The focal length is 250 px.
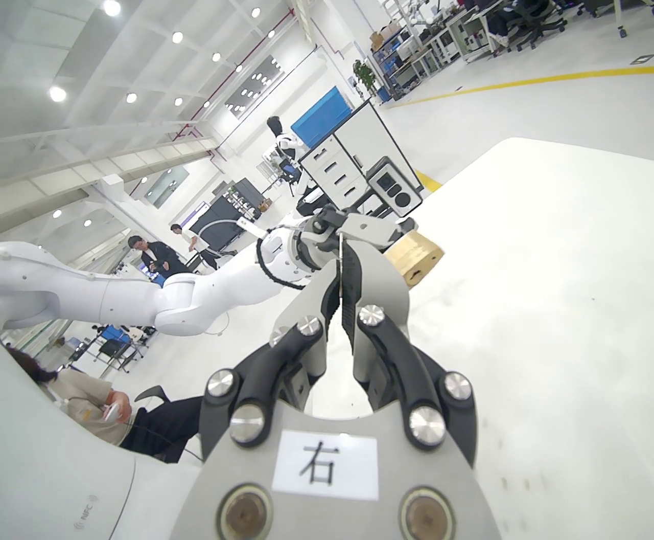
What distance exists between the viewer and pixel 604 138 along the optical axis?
1229 millimetres

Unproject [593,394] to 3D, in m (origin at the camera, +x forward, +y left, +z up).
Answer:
(0.186, -0.214, -0.117)

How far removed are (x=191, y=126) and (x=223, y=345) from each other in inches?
206.10

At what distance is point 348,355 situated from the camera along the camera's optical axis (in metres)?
0.43

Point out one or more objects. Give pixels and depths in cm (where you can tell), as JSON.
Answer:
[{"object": "lock", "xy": [415, 258], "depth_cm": 15.5}, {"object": "key", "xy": [339, 256]}]

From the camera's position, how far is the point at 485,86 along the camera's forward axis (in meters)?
2.94

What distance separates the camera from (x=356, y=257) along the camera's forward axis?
0.322ft

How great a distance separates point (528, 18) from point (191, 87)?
5.63 metres

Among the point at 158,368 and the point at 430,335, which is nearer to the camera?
the point at 430,335

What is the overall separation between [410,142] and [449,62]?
2900 mm

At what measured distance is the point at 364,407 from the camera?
332mm

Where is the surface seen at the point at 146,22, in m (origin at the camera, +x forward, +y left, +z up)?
(2.800, 2.478, 2.998)

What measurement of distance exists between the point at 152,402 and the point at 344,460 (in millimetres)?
1668

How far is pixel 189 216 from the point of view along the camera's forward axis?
5.41m

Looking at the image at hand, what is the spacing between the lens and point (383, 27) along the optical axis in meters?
4.46

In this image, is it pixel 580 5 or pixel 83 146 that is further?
pixel 83 146

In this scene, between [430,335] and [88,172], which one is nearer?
[430,335]

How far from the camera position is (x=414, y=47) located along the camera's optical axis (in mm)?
4541
